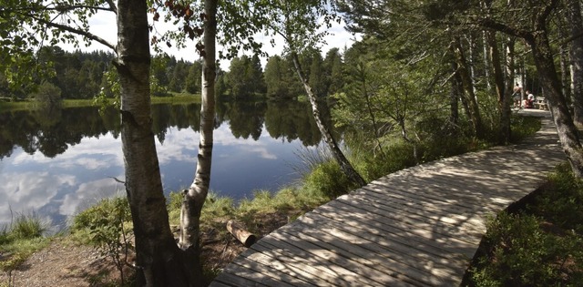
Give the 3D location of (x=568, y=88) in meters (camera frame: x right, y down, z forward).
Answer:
(10.55, -2.08, 12.10)

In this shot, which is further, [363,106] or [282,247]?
[363,106]

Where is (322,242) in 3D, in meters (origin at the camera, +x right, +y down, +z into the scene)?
(0.36, 1.16, 3.71)

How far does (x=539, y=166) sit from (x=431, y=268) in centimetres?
469

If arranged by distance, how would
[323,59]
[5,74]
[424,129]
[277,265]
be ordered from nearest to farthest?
[277,265]
[5,74]
[424,129]
[323,59]

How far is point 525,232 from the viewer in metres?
3.24

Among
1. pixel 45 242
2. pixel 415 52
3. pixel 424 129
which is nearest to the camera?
pixel 45 242

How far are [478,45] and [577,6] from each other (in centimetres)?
526

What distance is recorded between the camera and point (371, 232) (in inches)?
154

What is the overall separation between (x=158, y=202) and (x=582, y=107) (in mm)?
12093

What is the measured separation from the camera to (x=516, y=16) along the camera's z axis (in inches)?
205

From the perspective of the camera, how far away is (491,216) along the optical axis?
3.88 m

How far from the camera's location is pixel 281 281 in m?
3.02

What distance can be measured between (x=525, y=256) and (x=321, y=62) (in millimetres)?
54398

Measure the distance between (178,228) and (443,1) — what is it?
5462 millimetres

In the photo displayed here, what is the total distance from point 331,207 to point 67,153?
20799 millimetres

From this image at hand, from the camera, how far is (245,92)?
68.8m

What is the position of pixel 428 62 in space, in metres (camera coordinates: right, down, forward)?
(4.09, -2.42, 9.50)

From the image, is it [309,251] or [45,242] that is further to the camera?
[45,242]

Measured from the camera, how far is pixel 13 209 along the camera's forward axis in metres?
10.6

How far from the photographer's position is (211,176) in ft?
47.0

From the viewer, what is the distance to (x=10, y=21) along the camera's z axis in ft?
11.7

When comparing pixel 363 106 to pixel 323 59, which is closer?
pixel 363 106
